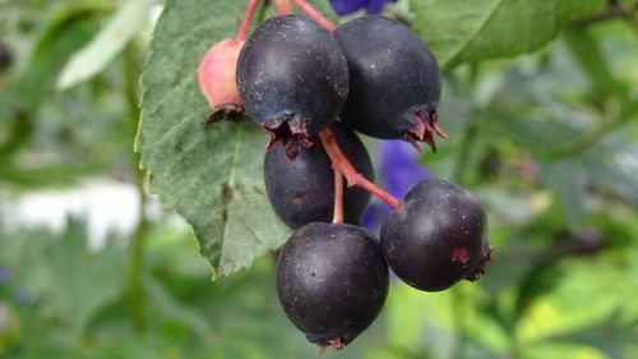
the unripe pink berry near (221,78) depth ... 4.7 inches.
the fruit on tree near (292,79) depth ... 4.3 inches.
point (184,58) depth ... 5.0 inches.
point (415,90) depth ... 4.5 inches.
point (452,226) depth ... 4.4 inches.
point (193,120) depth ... 4.9 inches.
